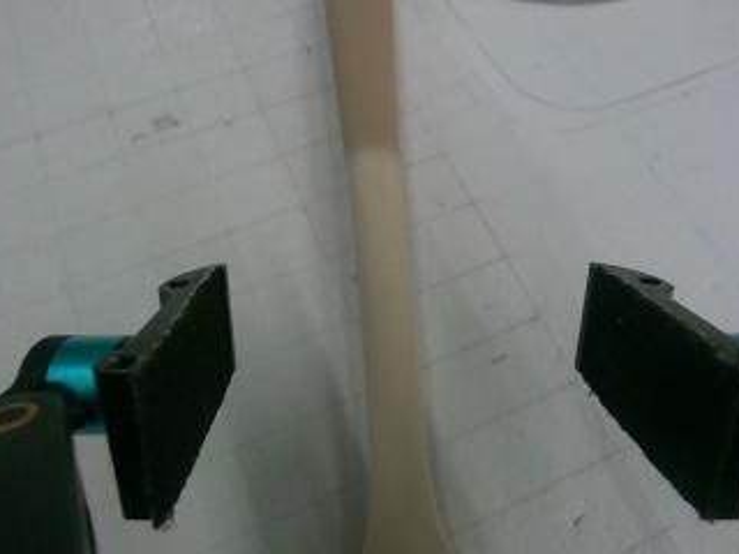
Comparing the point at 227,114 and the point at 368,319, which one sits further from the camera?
the point at 227,114

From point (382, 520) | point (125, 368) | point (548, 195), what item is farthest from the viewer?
point (548, 195)

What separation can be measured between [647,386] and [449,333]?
0.061 meters

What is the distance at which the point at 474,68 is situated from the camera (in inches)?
6.87

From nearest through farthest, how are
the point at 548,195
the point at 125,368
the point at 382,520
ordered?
the point at 125,368
the point at 382,520
the point at 548,195

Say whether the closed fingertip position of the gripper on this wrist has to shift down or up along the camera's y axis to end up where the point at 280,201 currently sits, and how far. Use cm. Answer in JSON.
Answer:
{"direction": "up", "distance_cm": 2.9}

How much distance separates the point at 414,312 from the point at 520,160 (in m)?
0.062

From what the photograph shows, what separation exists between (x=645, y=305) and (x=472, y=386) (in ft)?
0.194

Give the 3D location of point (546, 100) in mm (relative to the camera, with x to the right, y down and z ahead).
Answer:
(59, -60, 170)

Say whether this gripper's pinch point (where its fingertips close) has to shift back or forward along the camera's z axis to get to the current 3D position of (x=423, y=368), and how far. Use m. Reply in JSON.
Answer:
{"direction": "forward", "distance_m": 0.022}

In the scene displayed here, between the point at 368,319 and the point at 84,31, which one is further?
the point at 84,31

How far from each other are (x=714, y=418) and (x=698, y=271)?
0.317 feet

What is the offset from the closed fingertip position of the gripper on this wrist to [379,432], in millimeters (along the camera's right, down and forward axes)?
(-3, 33, 15)

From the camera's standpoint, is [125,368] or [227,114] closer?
[125,368]

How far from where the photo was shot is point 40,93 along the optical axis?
0.540ft

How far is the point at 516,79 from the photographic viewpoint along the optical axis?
17.3cm

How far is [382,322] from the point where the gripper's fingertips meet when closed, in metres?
0.027

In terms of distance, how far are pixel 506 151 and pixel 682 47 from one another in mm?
82

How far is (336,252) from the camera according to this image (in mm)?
146

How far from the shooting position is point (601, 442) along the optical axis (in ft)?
0.422

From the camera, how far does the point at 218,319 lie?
0.305 feet

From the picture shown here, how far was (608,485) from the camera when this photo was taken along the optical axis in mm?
125

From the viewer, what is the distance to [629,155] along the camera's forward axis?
6.41 inches

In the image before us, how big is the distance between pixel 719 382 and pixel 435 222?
0.093m

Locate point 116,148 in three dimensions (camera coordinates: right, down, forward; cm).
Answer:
(-8.1, -4.1, 15.7)

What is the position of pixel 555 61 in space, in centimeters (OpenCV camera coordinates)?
(6.5, -7.6, 17.7)

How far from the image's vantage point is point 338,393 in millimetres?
131
